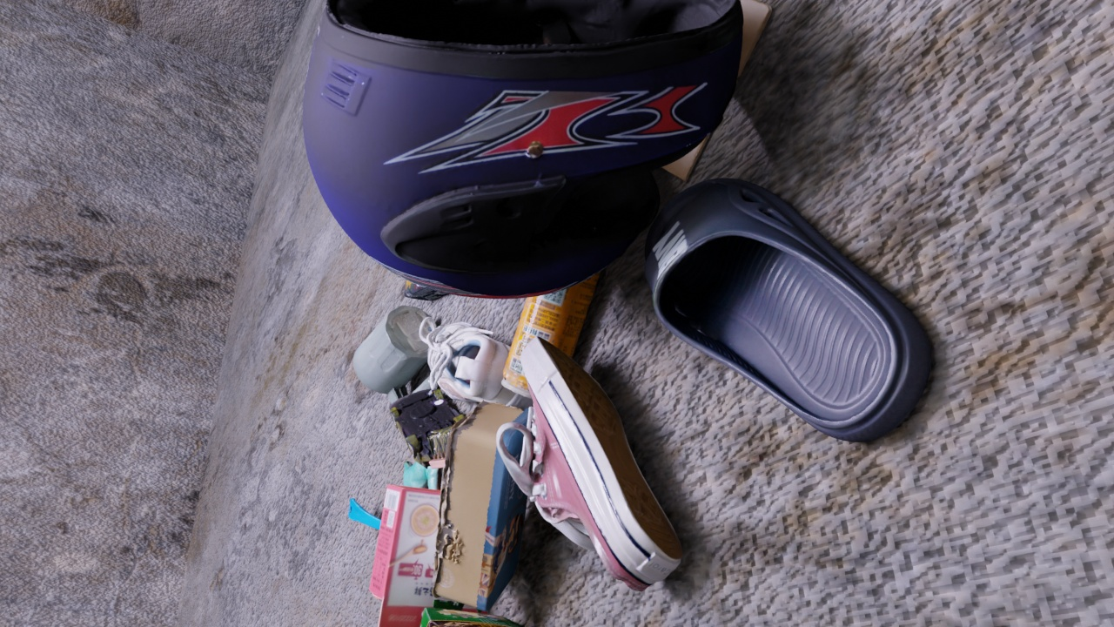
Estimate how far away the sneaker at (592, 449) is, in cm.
62.5
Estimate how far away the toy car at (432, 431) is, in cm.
93.1
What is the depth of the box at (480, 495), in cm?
70.1
